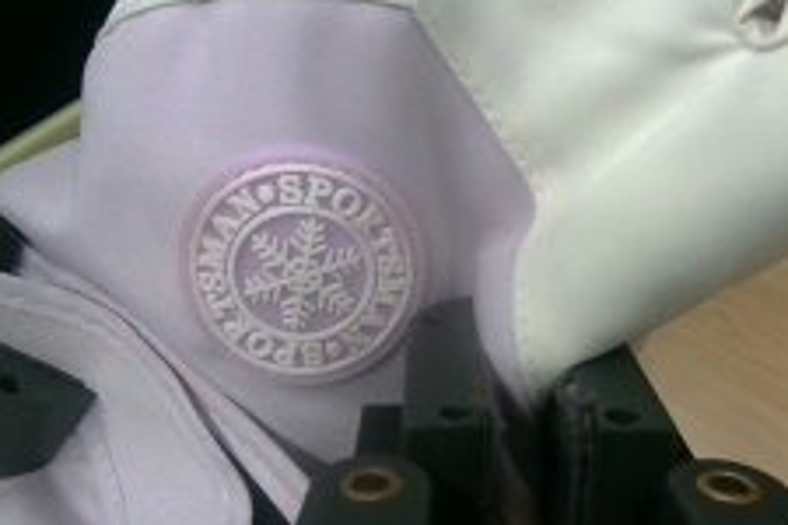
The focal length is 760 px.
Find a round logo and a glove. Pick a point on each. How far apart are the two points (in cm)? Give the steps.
Round logo: at (302, 260), depth ≈ 8.7 cm
Glove: at (527, 113), depth ≈ 8.6 cm
Difference in the image plane ≈ 3.0 cm
Depth difference = 8.7 - 8.6 = 0.1 cm
Straight-line distance = sqrt(difference in the image plane^2 + depth difference^2) = sqrt(3.0^2 + 0.1^2) = 3.0 cm
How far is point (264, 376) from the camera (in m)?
0.09
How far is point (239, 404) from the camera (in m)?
0.09
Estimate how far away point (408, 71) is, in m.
0.08
